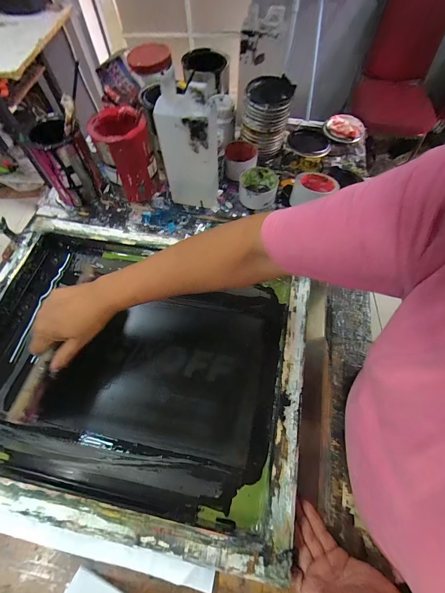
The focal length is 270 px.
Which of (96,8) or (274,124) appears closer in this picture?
(274,124)

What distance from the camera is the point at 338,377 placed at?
1.468 feet

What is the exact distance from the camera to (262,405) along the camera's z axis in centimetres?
41.3

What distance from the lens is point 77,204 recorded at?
2.011 ft

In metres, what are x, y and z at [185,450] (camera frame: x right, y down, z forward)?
(-0.055, 0.226, 0.386)

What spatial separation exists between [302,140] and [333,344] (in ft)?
1.67

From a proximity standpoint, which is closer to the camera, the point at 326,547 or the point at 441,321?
the point at 441,321

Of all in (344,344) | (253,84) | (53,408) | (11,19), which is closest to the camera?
(53,408)

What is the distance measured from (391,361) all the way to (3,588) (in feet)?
1.74

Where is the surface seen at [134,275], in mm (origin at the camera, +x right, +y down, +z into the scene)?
(-120, -28, 360)

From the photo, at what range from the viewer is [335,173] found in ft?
2.22

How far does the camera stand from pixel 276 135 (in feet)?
2.01

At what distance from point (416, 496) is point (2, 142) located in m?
2.25

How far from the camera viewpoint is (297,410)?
37.8 cm

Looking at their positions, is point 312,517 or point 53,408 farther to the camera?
point 53,408

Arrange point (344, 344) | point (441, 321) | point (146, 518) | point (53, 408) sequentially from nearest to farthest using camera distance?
point (441, 321)
point (146, 518)
point (53, 408)
point (344, 344)

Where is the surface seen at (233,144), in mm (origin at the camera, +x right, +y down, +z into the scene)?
(26, -349, 613)

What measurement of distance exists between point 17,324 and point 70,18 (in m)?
1.75

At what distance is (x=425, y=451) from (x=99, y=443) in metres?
0.41

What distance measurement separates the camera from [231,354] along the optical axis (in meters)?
0.45

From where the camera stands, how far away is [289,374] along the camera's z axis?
0.40 m

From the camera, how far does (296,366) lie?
406 mm

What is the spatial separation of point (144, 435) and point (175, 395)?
7.1 cm
